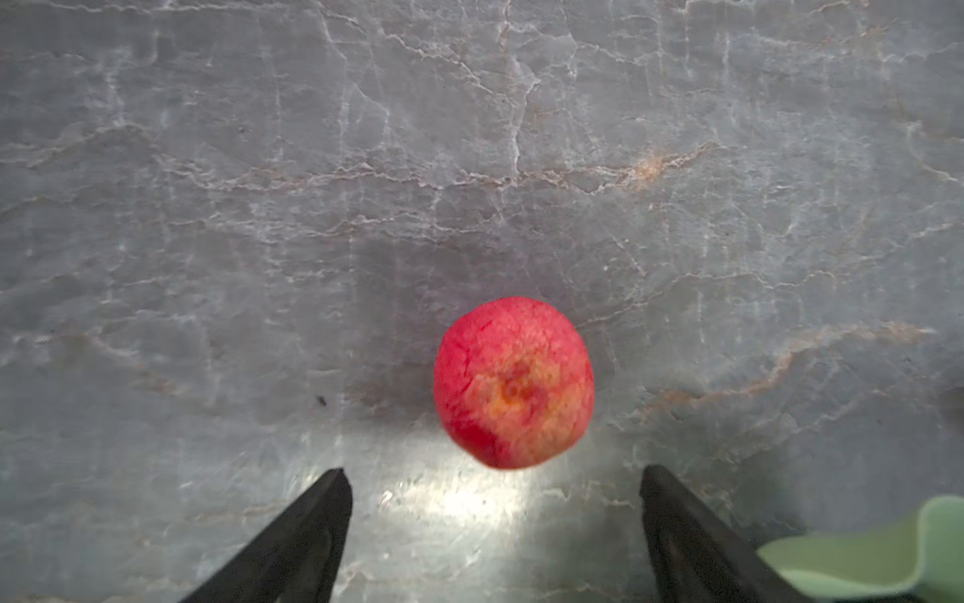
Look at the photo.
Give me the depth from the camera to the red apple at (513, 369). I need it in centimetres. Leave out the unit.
9.8
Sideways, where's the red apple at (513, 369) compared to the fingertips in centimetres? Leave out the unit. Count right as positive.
0.9
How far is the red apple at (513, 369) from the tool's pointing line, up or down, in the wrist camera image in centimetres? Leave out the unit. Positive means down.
-2.6
